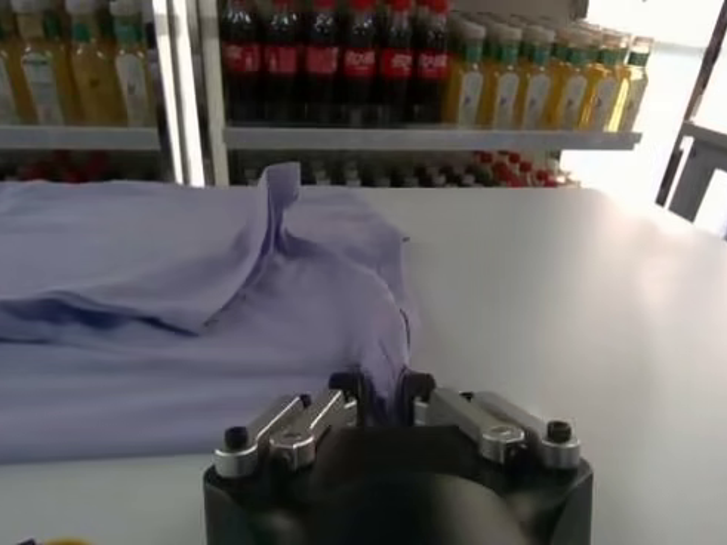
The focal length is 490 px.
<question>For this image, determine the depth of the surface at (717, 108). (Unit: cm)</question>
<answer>185.6 cm</answer>
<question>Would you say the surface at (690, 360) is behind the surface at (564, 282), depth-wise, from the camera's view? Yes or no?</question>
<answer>no</answer>
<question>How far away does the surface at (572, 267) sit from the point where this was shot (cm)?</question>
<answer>33.4 cm</answer>
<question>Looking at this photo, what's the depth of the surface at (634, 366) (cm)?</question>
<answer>24.6 cm</answer>
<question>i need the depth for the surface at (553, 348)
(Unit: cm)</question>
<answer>25.5 cm</answer>
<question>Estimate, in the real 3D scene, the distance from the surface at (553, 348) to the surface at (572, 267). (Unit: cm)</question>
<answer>10.0 cm</answer>
